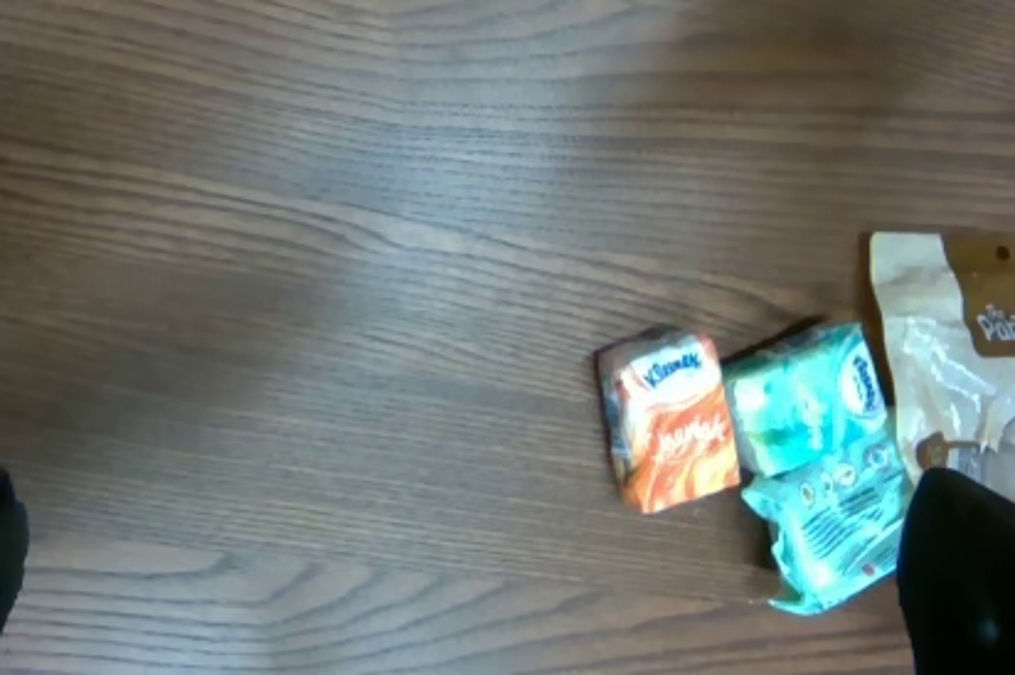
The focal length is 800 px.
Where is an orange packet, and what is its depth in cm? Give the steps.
Location: (666, 412)
Endpoints: (650, 334), (683, 500)
Span in the image = √((683 - 650)² + (500 - 334)²) = 169 px
Real span ≈ 7.8 cm
Distance = focal length · real span / span in the image = 800 · 7.8 / 169 = 36.9 cm
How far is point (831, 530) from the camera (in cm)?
38.2
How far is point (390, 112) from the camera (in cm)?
36.3
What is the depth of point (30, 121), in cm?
33.2
